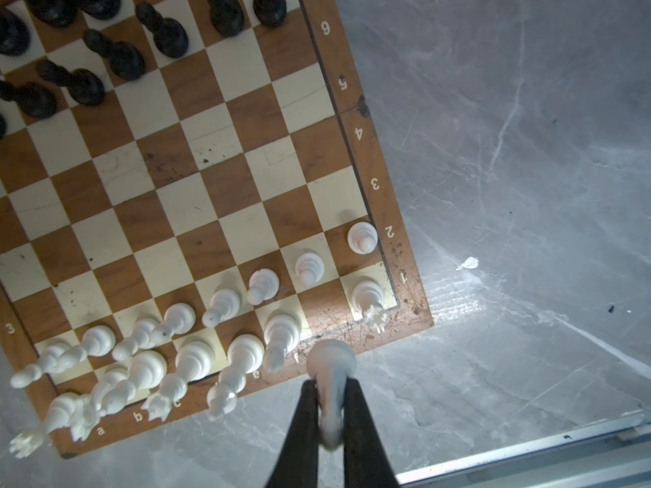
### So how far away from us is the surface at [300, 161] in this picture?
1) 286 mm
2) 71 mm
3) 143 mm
3) 143 mm

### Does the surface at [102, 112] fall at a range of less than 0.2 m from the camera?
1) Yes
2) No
1) Yes

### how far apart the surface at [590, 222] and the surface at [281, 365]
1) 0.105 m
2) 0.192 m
2) 0.192 m

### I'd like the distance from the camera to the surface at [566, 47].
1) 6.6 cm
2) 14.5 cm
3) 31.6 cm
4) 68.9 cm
2) 14.5 cm

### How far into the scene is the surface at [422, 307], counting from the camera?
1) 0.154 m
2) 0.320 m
1) 0.154 m

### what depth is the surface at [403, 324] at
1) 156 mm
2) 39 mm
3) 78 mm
1) 156 mm

